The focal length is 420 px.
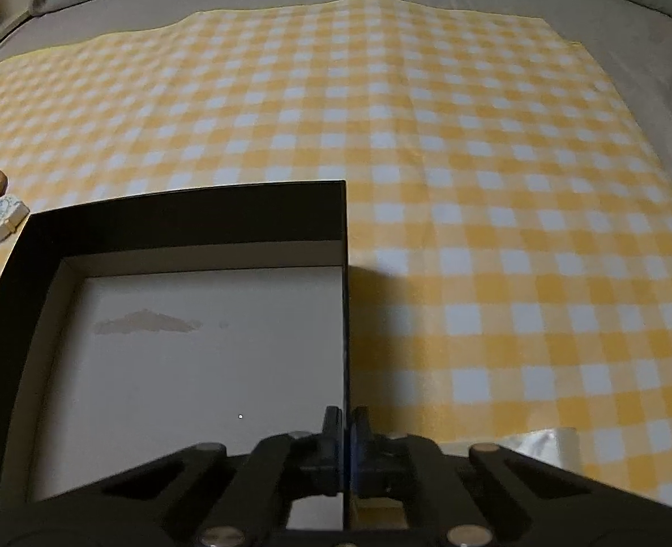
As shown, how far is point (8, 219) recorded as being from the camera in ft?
0.97

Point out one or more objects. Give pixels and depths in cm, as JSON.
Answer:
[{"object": "black box", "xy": [171, 213], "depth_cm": 20.4}]

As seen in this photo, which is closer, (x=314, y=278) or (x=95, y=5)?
(x=314, y=278)

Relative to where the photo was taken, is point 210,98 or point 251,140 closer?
point 251,140

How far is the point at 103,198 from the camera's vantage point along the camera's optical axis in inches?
12.24

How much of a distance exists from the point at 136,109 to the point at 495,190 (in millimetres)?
360

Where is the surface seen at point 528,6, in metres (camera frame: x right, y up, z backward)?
(0.302, 0.441, -0.530)

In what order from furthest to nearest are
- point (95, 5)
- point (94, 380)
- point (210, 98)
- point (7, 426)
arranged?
point (95, 5) → point (210, 98) → point (94, 380) → point (7, 426)

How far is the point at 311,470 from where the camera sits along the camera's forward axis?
0.09 meters

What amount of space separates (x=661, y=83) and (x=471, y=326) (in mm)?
505

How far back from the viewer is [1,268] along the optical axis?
0.28 metres

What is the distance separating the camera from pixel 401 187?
29.0 centimetres

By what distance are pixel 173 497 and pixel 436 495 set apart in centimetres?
4.6

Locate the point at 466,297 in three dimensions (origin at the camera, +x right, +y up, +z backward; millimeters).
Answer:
(75, -13, -236)

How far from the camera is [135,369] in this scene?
0.22 m

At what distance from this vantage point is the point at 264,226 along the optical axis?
0.21 m

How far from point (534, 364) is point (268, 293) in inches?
6.13

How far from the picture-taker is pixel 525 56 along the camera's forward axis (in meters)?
0.42
